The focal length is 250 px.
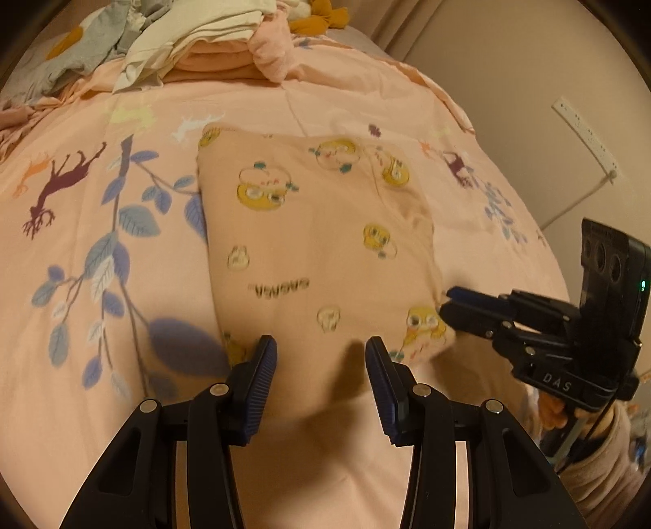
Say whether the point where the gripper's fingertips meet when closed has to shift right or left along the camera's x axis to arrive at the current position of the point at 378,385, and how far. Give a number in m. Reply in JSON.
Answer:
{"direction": "right", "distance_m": 0.021}

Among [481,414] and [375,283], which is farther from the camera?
[375,283]

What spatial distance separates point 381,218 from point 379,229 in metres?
0.014

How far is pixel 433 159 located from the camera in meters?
0.372

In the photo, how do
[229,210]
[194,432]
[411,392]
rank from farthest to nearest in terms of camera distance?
[229,210], [411,392], [194,432]

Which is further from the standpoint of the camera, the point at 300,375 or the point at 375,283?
the point at 375,283

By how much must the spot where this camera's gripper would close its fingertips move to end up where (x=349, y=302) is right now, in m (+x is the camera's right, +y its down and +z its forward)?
(0.014, -0.021, 0.012)

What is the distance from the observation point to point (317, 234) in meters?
0.159

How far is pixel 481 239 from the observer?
12.03 inches

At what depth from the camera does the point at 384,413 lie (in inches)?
3.09

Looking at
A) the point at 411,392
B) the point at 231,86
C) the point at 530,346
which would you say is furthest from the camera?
the point at 231,86

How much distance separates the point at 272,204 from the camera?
0.518ft

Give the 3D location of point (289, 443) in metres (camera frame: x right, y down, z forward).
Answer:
(-0.019, 0.090, 0.117)

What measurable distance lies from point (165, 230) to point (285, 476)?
0.566 feet

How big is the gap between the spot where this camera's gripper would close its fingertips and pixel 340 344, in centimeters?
0.9

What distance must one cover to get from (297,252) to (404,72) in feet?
2.237

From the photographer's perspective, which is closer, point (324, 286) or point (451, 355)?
point (324, 286)

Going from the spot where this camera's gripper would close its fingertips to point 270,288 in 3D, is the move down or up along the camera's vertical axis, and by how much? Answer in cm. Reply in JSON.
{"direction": "up", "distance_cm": 3.0}

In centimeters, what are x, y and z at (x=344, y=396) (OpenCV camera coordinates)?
(1.0, 6.4, 12.7)

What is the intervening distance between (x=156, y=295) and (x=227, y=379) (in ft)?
0.274

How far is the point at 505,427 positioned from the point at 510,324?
9.6 centimetres

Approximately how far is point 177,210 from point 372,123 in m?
0.330

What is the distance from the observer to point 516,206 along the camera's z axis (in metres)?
0.477

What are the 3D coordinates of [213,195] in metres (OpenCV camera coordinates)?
(-0.076, -0.058, 0.152)

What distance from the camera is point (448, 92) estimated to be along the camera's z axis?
2.983ft

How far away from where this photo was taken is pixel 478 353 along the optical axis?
7.95 inches

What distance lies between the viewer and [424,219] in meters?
0.203
